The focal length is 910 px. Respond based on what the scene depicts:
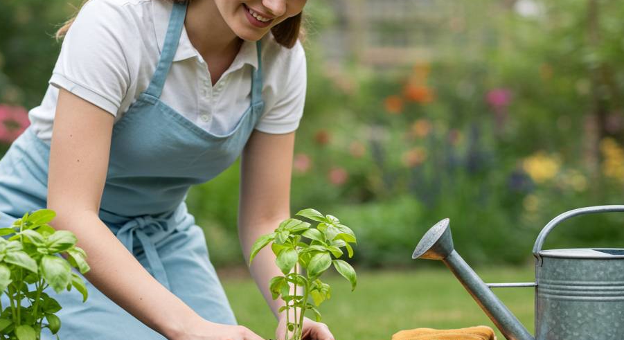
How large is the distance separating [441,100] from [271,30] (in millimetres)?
7793

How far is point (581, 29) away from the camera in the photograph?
8.12 metres

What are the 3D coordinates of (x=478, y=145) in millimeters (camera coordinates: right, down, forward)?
(1244, -187, 6923)

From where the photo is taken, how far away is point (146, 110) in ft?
7.63

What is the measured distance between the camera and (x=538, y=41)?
8.90 meters

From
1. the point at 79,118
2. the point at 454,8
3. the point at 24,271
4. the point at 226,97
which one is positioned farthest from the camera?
the point at 454,8

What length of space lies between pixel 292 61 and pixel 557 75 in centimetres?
638

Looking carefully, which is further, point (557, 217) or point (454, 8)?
point (454, 8)

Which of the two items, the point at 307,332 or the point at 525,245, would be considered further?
the point at 525,245

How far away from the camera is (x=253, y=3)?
216 cm

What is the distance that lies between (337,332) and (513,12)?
8.29 meters

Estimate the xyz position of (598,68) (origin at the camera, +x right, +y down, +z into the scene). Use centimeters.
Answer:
(229, -81, 745)

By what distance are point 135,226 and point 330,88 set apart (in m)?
7.00

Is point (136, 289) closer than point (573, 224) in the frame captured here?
Yes

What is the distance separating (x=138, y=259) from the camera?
8.95 ft

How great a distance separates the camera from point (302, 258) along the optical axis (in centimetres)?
201

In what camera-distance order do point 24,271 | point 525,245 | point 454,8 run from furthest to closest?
point 454,8 > point 525,245 > point 24,271

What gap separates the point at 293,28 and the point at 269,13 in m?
0.34

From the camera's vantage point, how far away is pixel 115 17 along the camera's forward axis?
85.6 inches

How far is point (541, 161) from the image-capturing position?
7.85 meters

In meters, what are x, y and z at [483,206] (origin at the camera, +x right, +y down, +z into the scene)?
(1.23, 0.26, 6.65)

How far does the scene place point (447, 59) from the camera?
10.4m

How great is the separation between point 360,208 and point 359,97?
318 cm
